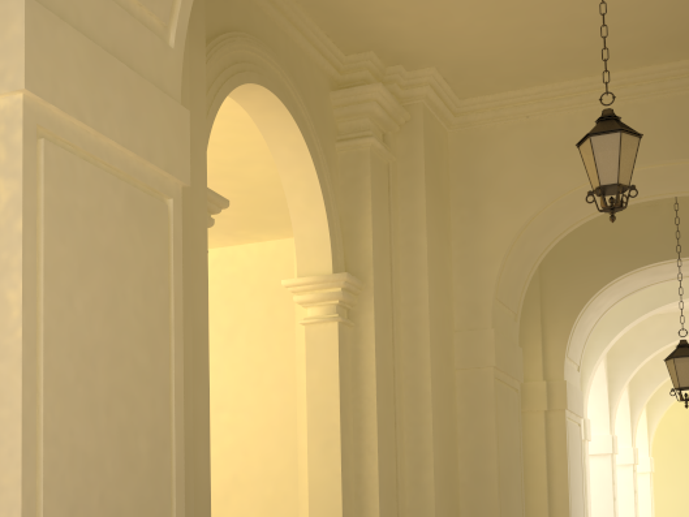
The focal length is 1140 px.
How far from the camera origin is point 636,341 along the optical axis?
84.1 ft

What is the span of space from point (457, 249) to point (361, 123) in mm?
2048

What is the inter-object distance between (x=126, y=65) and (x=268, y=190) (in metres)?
10.7

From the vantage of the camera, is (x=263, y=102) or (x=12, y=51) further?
(x=263, y=102)

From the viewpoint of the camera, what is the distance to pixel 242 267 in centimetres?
1924

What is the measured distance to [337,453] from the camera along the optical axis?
35.7 ft

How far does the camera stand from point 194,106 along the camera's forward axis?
825 cm

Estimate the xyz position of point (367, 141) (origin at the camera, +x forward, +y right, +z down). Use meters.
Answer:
(11.82, 0.23, -1.15)

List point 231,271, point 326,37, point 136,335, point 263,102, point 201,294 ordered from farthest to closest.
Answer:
point 231,271
point 326,37
point 263,102
point 201,294
point 136,335

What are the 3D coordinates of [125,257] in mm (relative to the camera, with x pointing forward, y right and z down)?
(5614, -1072, -6)

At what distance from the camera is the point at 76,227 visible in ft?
17.2

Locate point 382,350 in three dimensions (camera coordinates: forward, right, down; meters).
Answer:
(11.57, 0.38, 0.93)

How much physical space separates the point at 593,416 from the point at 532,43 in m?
15.1

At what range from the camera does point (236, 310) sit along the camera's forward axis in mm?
19098

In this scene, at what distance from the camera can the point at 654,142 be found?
12659 millimetres

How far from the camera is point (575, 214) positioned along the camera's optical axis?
13.7 meters

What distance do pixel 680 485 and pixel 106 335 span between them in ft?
113

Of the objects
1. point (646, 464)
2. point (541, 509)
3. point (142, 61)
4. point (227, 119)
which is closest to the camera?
point (142, 61)

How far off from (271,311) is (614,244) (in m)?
5.52

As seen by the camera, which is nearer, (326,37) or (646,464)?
(326,37)

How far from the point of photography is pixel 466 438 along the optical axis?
41.4 ft

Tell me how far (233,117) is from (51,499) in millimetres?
9515

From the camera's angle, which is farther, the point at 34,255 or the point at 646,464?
the point at 646,464
